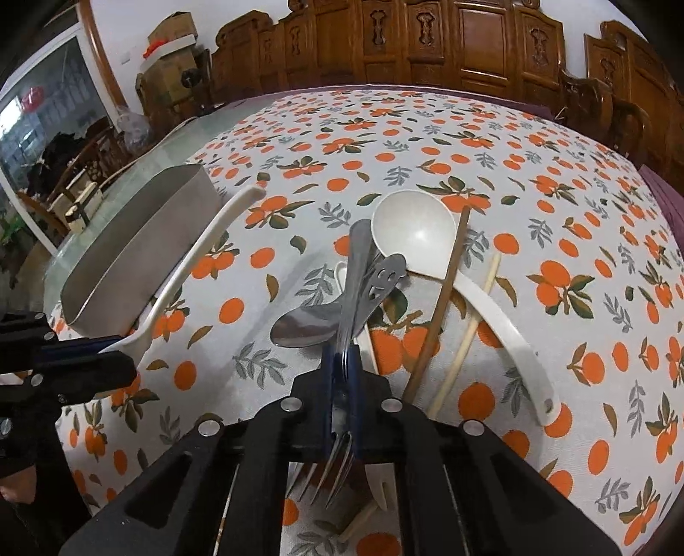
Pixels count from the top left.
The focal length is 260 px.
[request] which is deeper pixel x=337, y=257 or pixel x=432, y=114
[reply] Pixel x=432, y=114.
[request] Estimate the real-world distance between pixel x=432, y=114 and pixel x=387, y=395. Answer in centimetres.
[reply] 41 cm.
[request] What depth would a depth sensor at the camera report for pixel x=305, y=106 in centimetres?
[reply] 45 cm.
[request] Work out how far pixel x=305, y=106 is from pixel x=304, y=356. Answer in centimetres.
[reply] 52 cm.
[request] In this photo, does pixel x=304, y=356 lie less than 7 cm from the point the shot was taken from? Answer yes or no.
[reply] No.
